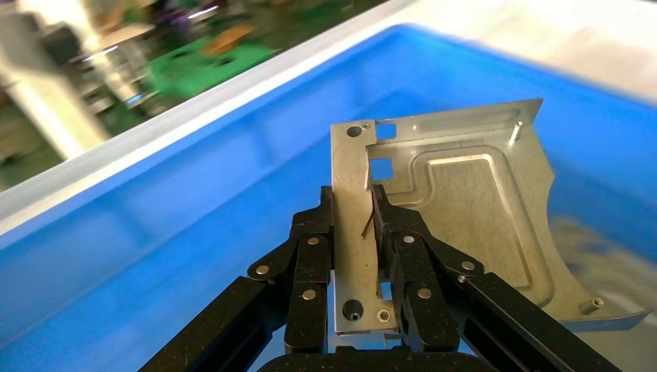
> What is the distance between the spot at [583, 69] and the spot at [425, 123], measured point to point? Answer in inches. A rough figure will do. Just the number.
14
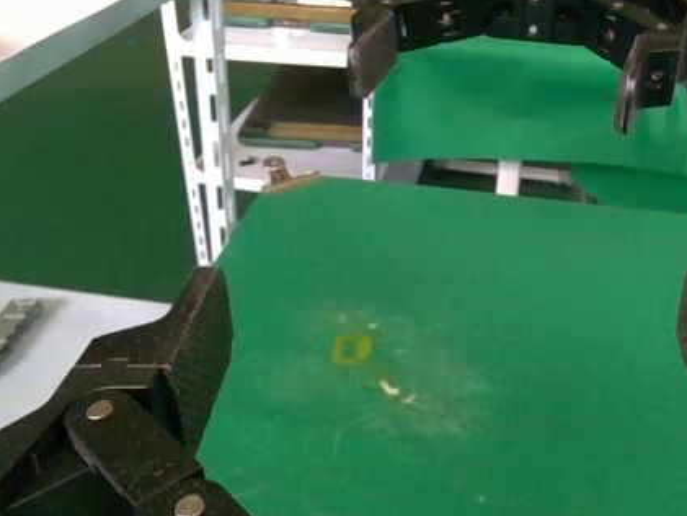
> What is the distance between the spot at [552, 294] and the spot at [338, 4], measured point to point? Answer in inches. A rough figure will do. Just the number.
40
